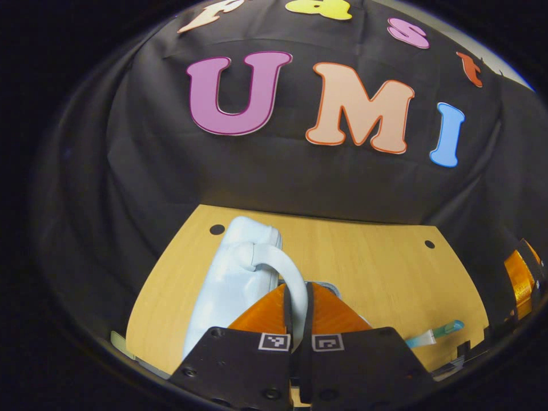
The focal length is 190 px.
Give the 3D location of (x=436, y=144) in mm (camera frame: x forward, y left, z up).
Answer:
(410, -548, 250)

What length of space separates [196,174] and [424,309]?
896mm

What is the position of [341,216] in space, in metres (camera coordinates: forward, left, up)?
(0.662, -0.255, -0.048)

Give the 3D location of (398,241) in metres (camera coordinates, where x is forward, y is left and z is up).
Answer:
(0.570, -0.470, -0.157)

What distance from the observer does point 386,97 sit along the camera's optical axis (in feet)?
1.179

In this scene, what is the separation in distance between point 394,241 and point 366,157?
379 mm

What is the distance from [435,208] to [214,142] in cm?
92.4

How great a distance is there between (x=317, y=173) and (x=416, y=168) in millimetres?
361

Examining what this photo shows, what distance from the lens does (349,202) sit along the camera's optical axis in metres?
0.614

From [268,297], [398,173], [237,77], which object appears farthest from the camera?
[398,173]

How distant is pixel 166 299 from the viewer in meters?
0.361

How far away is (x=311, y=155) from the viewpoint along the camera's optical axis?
51.5 cm

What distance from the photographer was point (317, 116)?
43.4cm

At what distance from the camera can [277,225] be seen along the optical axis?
2.141 feet

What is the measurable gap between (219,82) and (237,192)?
426 mm

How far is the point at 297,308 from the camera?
0.353ft

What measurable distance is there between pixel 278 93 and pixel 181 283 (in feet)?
2.083

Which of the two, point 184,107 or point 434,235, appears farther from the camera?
point 434,235

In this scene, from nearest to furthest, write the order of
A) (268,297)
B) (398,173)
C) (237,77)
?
(268,297), (237,77), (398,173)

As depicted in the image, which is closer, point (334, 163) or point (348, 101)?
point (348, 101)

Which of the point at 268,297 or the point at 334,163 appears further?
the point at 334,163

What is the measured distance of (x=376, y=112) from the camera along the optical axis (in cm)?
39.6

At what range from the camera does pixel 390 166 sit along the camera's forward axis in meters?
0.497
